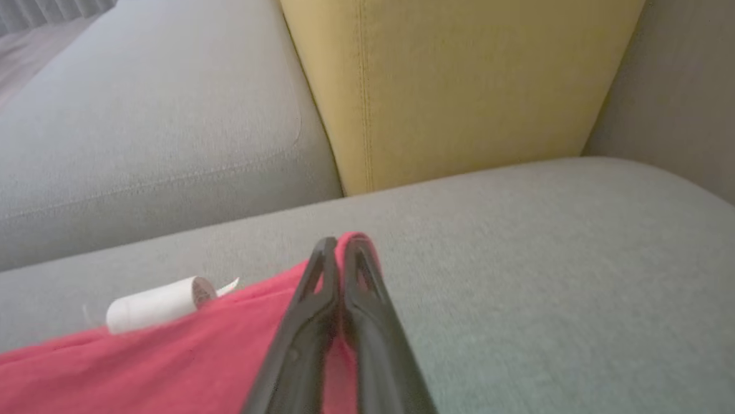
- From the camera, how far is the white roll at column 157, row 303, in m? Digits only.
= 0.175
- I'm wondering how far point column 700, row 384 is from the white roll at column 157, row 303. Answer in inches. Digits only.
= 10.7
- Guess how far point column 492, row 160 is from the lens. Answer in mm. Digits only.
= 413
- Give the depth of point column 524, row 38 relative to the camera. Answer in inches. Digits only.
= 12.9
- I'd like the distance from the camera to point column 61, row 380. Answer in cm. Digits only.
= 15.7
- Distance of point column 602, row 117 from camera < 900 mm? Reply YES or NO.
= YES
